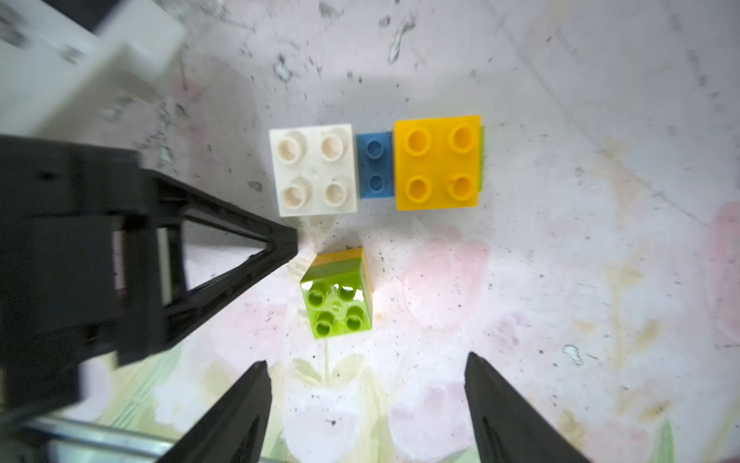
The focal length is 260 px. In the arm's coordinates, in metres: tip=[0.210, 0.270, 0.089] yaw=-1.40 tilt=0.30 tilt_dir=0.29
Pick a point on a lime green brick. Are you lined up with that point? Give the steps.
Lime green brick: at (335, 283)
Spot straight below the gripper: (371, 319)
Error right in the image ≈ -0.018 m
Error up in the image ≈ 0.018 m
Image right, in the arm's axes = (cos(yaw), sin(yaw)) = (cos(-1.40), sin(-1.40)) = (0.170, -0.985)
Image up, in the arm's axes = (-sin(yaw), cos(yaw)) = (0.985, 0.170)
Move = error right · image right + error up · image up = -0.018 · (0.170, -0.985) + 0.018 · (0.985, 0.170) = (0.015, 0.021) m
Target = tip + move = (0.210, 0.270) + (0.015, 0.021) = (0.225, 0.291) m
Distance to move = √(0.015² + 0.021²) = 0.026 m
Lined up (within 0.02 m)? 0.026 ≥ 0.02, so no
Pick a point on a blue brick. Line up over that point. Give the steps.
Blue brick: at (379, 166)
Spot straight below the gripper: (371, 319)
Error right in the image ≈ 0.003 m
Error up in the image ≈ 0.071 m
Image right, in the arm's axes = (cos(yaw), sin(yaw)) = (cos(-1.40), sin(-1.40)) = (0.170, -0.985)
Image up, in the arm's axes = (-sin(yaw), cos(yaw)) = (0.985, 0.170)
Move = error right · image right + error up · image up = 0.003 · (0.170, -0.985) + 0.071 · (0.985, 0.170) = (0.070, 0.009) m
Target = tip + move = (0.210, 0.270) + (0.070, 0.009) = (0.280, 0.279) m
Distance to move = √(0.070² + 0.009²) = 0.071 m
Lined up already (within 0.02 m)? 0.071 ≥ 0.02, so no
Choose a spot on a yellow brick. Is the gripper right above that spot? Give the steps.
Yellow brick: at (435, 145)
Spot straight below the gripper: (371, 319)
Error right in the image ≈ 0.023 m
Error up in the image ≈ 0.077 m
Image right, in the arm's axes = (cos(yaw), sin(yaw)) = (cos(-1.40), sin(-1.40)) = (0.170, -0.985)
Image up, in the arm's axes = (-sin(yaw), cos(yaw)) = (0.985, 0.170)
Move = error right · image right + error up · image up = 0.023 · (0.170, -0.985) + 0.077 · (0.985, 0.170) = (0.080, -0.010) m
Target = tip + move = (0.210, 0.270) + (0.080, -0.010) = (0.290, 0.260) m
Distance to move = √(0.080² + (-0.010)²) = 0.081 m
Lined up (within 0.02 m)? 0.081 ≥ 0.02, so no
